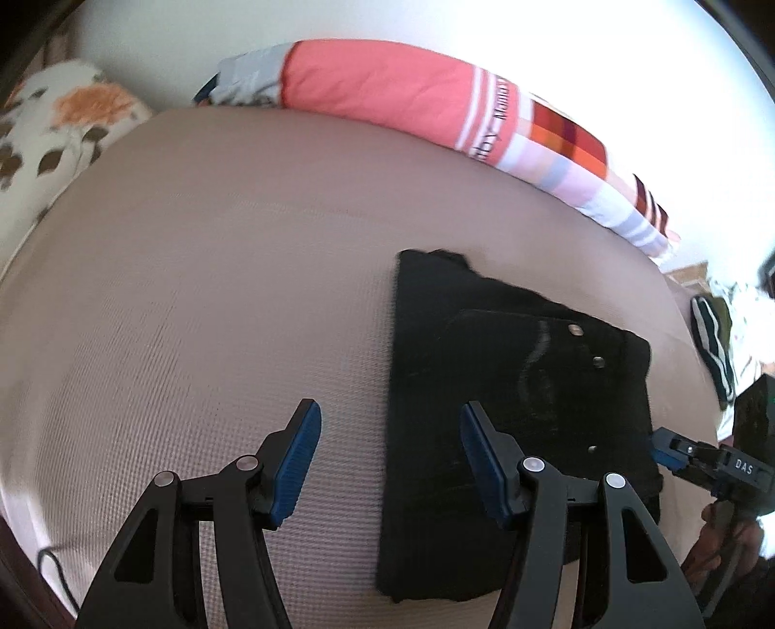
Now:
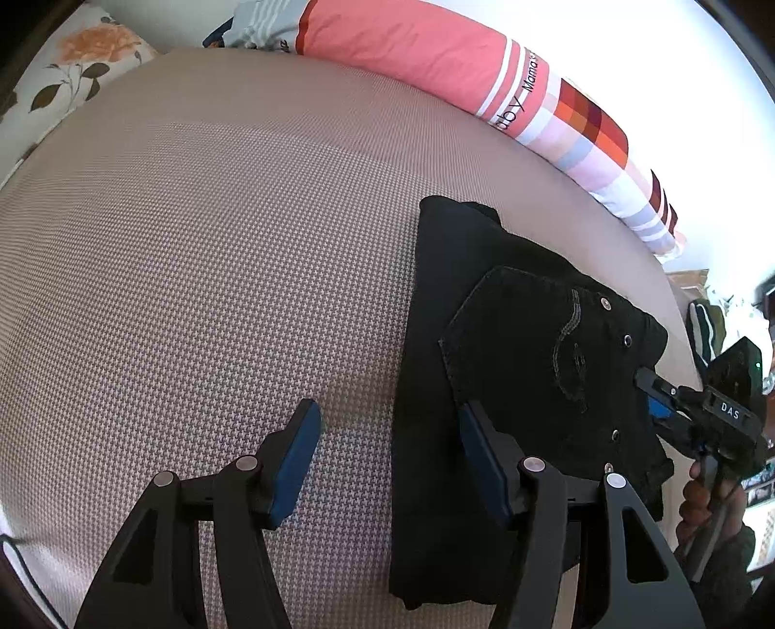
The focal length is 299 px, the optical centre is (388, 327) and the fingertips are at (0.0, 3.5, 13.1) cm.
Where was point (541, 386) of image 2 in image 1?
[511, 408]
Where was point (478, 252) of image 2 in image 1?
[447, 298]
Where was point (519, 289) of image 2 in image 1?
[485, 327]
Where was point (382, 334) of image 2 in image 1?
[367, 376]
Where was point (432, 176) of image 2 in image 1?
[409, 225]
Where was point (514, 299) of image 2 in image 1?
[481, 337]
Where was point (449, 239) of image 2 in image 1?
[421, 288]
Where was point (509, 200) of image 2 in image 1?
[489, 234]
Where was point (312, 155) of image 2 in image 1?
[296, 220]
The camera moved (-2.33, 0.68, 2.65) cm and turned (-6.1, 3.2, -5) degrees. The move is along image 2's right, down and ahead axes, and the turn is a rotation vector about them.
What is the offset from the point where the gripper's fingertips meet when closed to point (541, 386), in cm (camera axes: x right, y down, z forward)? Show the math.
In image 1: (511, 408)
Lens distortion: too large to triangulate
Depth: about 12.6 cm
Right of the camera: about 7.2 cm
Down from the camera: about 2.8 cm
From the fingertips = (right, down, depth) - fingertips = (7.2, 2.8, 12.6) - (0.0, 3.5, 13.1) = (7.2, -0.7, -0.5) cm
Would closing now pinch that exact spot? no
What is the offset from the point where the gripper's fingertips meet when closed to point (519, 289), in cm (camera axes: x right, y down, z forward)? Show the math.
In image 1: (485, 327)
Lens distortion: too large to triangulate
Depth: about 13.7 cm
Right of the camera: about 6.4 cm
Down from the camera: about -1.9 cm
From the fingertips = (right, down, depth) - fingertips = (6.4, -1.9, 13.7) - (0.0, 3.5, 13.1) = (6.4, -5.4, 0.6) cm
Would closing now pinch that exact spot? no
